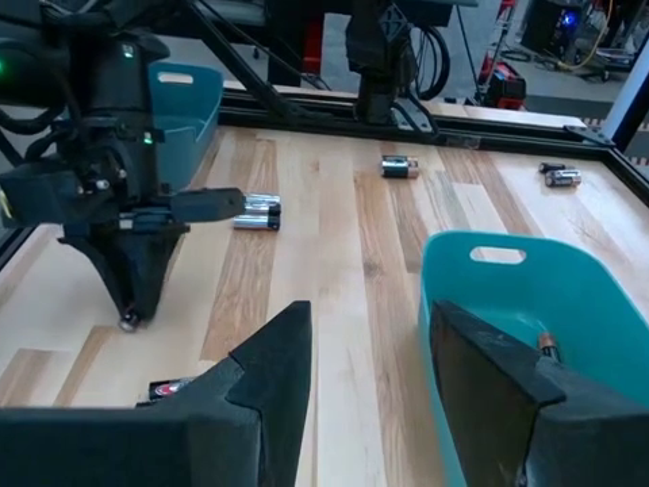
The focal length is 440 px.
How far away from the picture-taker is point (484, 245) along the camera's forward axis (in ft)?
1.19

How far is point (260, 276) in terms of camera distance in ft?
1.33

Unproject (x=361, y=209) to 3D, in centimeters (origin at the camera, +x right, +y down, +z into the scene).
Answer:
(4.3, -4.0, 51.0)

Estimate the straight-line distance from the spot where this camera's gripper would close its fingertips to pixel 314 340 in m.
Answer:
0.25

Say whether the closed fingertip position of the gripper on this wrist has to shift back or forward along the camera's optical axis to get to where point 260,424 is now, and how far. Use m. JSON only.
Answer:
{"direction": "back", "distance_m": 0.049}

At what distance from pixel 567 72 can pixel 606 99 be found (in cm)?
63.8

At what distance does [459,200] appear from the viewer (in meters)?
0.55

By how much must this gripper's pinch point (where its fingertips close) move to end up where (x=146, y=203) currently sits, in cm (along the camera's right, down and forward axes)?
(-14.0, -4.8, 20.8)

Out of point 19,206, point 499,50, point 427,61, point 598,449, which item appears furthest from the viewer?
point 499,50

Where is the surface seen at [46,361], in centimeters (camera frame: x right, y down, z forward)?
(-20.1, 8.5, 31.4)

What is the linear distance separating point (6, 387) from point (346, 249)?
0.982 ft

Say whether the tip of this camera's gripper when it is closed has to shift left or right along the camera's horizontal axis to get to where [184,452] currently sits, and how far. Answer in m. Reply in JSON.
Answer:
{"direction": "left", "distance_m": 0.023}

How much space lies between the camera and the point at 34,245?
0.41m

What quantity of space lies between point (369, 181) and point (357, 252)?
0.14 m

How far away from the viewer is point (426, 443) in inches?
11.73

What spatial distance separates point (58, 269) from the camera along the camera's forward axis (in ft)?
1.26

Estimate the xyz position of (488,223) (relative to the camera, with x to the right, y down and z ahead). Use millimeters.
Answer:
(193, -23, 515)

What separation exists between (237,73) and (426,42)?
0.97m

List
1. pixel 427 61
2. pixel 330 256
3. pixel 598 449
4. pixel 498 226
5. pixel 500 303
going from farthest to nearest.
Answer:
1. pixel 427 61
2. pixel 498 226
3. pixel 330 256
4. pixel 500 303
5. pixel 598 449

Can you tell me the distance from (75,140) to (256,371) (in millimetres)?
283

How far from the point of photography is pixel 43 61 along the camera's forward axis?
257 millimetres

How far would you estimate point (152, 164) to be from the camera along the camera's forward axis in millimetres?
314

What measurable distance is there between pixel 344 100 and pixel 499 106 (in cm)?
200.7

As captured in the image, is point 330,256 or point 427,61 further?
point 427,61

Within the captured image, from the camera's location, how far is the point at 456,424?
86 millimetres

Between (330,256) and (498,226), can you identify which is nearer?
(330,256)
